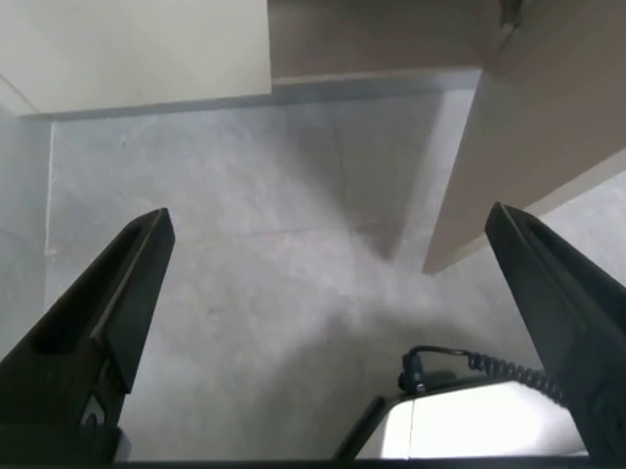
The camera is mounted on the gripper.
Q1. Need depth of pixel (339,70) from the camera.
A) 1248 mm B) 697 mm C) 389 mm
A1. B)

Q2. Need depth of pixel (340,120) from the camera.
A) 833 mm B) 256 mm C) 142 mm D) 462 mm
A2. A)

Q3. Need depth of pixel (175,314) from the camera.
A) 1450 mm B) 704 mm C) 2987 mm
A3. B)

